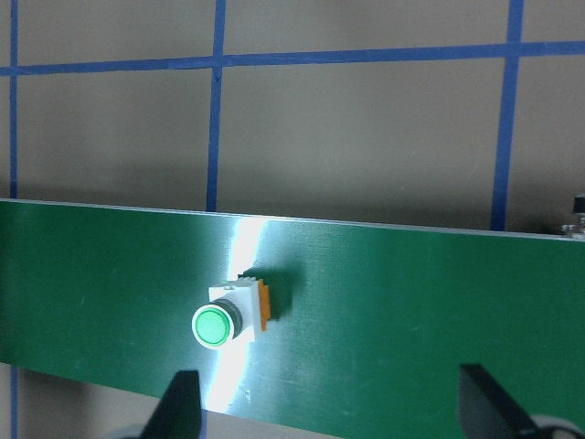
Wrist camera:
### How far away from the viewer does the button located at 225,319 sit? Roughly is fine. Write numbers in words.
two hundred seventy millimetres

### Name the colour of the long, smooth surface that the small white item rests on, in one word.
Green

### please estimate depth for the spot at pixel 451,198
Roughly is fine. Write numbers in words.
three hundred thirty-two millimetres

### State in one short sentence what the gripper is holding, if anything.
The gripper isn't holding anything.

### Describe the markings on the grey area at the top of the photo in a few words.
Crossing blue lines

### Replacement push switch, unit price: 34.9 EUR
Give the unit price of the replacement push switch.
34.9 EUR

### I'd like the distance from the camera to the spot at pixel 265,30. Roughly is fine. Write numbers in words.
three hundred sixty-eight millimetres

